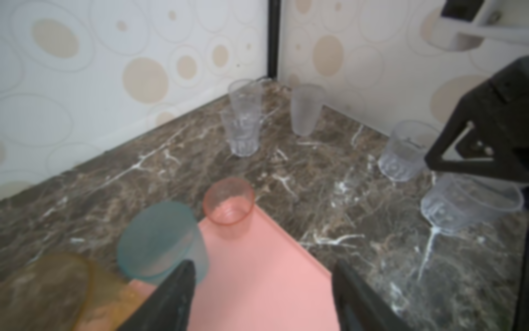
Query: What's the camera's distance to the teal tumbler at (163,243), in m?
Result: around 0.196m
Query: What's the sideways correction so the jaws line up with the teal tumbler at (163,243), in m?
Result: left: 0.104m
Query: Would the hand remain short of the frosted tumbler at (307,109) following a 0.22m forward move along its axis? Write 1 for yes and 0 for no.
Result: 1
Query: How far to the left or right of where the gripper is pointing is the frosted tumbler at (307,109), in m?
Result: right: 0.106m
